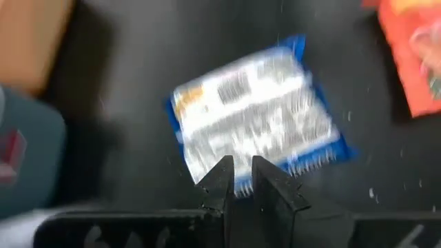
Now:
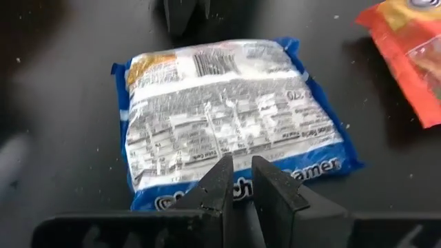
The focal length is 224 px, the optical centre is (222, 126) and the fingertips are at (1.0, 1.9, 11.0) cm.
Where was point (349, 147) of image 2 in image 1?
[344, 142]
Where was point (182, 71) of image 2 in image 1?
[211, 102]
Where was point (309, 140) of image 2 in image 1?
[310, 143]
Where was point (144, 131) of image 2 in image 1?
[196, 155]
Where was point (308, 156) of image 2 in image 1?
[310, 155]
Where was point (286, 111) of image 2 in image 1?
[291, 122]
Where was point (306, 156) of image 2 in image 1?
[309, 155]
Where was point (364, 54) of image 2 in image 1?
[374, 32]
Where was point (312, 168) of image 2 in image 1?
[313, 164]
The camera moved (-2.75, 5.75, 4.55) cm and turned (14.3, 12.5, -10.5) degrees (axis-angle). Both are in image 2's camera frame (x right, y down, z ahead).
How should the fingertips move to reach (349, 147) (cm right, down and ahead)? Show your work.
Same point in image 1: (344, 142)
Lens distortion: small
Without the rotation = (344, 142) rotated by (-14.3, -12.5, 10.5) degrees = (282, 214)
Shift in x = 282 - 349 = -67 px
Pixels from centre = 282 - 222 = 60 px
Depth = (focal length * move right - pixels from centre * move ahead) / shift = (224 * (-2.75) - 60 * 4.55) / (-67) = (-616 - 273) / (-67) = -889 / (-67) = 13.3 cm
Right of the camera = (x - centre x) * depth / focal length = (349 - 222) * 13.3 / 224 = 7.5 cm
Down from the camera = (y - centre y) * depth / focal length = (147 - 126) * 13.3 / 224 = 1.2 cm
From the fingertips = (right, down, depth) - fingertips = (7.5, 1.2, 13.3) - (1.0, 1.9, 11.0) = (6.5, -0.7, 2.3) cm
Between the fingers? no
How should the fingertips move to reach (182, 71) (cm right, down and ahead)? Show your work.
Same point in image 1: (211, 102)
Lens distortion: small
Without the rotation = (211, 102) rotated by (-14.3, -12.5, 10.5) degrees = (160, 152)
Shift in y = 152 - 71 = 81 px
Pixels from centre = 152 - 126 = 26 px
Depth = (focal length * move down - pixels from centre * move ahead) / shift = (224 * 5.75 - 26 * 4.55) / 81 = (1288 - 118.3) / 81 = 1169.7 / 81 = 14.4 cm
Right of the camera = (x - centre x) * depth / focal length = (182 - 222) * 14.4 / 224 = -2.6 cm
Down from the camera = (y - centre y) * depth / focal length = (71 - 126) * 14.4 / 224 = -3.5 cm
From the fingertips = (right, down, depth) - fingertips = (-2.6, -3.5, 14.4) - (1.0, 1.9, 11.0) = (-3.6, -5.4, 3.4) cm
Between the fingers? no
